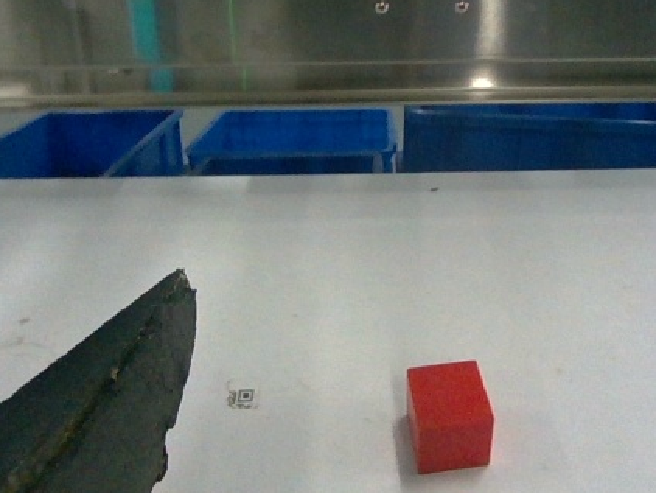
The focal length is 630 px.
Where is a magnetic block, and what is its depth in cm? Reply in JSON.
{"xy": [446, 416], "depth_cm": 28.3}
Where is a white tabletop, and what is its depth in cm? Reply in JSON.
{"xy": [585, 238], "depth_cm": 46.3}
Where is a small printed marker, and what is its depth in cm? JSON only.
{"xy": [243, 397], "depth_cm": 33.8}
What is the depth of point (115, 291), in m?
0.414
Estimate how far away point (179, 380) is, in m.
0.093
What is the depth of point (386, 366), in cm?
35.7
